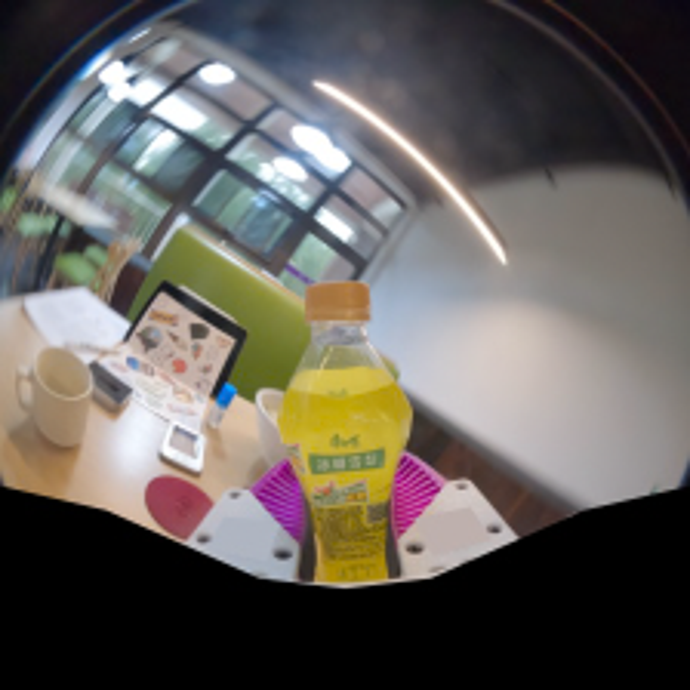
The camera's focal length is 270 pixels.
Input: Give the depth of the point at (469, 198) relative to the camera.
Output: 100.3 cm
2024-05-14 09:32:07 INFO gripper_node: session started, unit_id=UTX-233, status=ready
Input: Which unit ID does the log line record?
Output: UTX-233
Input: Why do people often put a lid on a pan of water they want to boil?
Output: A lid traps heat and steam, so the water boils faster.
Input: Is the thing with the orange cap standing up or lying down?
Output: Standing upright
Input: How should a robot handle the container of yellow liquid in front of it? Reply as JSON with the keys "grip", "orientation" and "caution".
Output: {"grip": "hold gently but firmly around the sides", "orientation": "keep upright", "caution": "avoid squeezing hard, as the plastic could deform"}
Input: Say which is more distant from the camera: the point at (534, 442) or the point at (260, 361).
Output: the point at (260, 361)
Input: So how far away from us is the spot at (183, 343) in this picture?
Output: 50.1 cm
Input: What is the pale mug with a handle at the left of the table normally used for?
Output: It is normally used for drinking hot drinks such as tea or coffee.
